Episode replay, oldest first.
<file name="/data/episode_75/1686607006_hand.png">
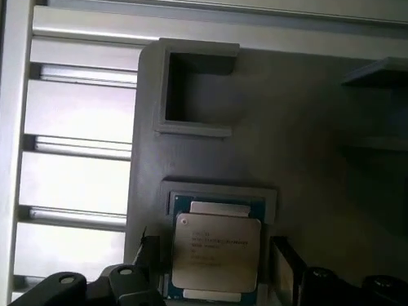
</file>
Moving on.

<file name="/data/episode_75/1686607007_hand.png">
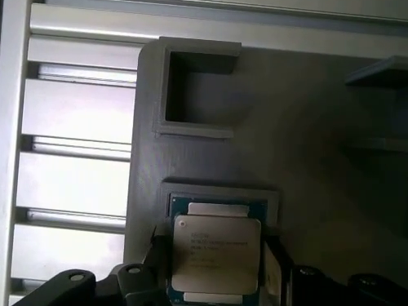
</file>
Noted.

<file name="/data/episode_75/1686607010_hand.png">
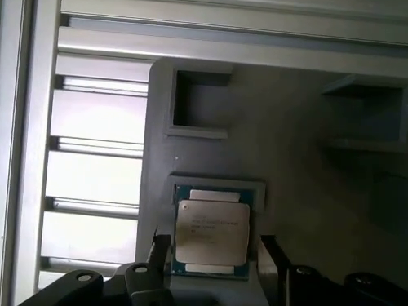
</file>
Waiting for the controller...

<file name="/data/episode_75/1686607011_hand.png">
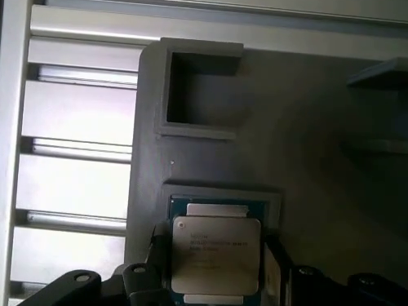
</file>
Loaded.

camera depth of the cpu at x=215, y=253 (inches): 6
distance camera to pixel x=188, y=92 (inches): 6
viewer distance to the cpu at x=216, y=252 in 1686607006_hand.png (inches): 6
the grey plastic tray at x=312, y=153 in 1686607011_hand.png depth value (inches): 7
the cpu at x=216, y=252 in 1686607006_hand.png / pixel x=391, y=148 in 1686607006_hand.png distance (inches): 4
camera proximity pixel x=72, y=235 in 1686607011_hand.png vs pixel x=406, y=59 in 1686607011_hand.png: pixel x=406, y=59 in 1686607011_hand.png
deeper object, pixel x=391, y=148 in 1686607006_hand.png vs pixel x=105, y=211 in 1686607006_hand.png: pixel x=105, y=211 in 1686607006_hand.png
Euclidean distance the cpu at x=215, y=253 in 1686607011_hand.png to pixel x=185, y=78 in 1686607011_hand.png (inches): 3
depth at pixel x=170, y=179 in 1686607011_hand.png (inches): 6
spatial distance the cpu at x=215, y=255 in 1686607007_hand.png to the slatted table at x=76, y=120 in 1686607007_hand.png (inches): 4
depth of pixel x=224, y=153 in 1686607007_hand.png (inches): 7
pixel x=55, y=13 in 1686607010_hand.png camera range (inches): 8
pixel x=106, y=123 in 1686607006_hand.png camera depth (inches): 7
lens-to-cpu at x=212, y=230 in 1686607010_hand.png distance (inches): 7
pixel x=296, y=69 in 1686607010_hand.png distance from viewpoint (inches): 8
